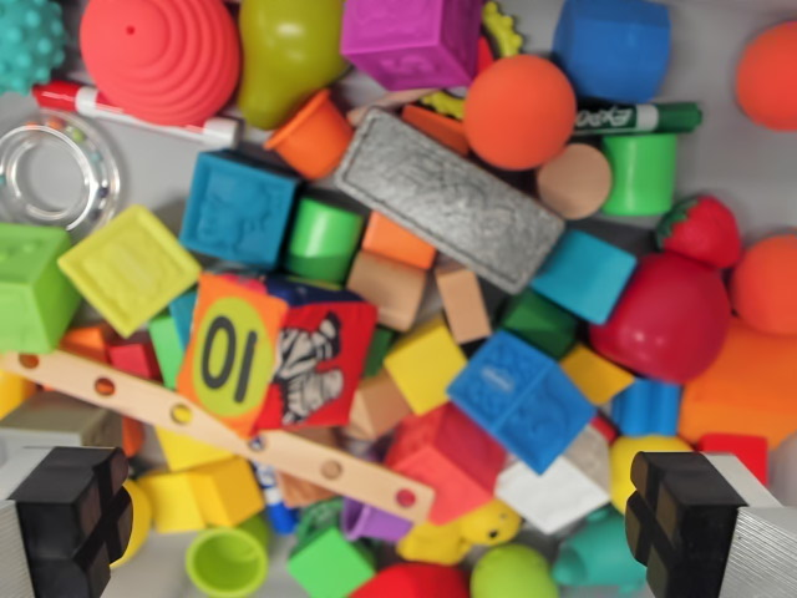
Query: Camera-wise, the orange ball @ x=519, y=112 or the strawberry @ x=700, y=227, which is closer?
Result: The orange ball.
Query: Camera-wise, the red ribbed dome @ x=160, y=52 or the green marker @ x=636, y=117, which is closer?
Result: The red ribbed dome.
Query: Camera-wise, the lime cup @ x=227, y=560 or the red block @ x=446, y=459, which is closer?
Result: The red block.
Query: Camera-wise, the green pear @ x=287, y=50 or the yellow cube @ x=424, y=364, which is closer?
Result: The green pear.
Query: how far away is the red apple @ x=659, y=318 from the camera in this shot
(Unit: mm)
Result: It's 361 mm away.
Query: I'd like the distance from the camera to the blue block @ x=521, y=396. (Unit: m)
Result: It's 0.35 m away.
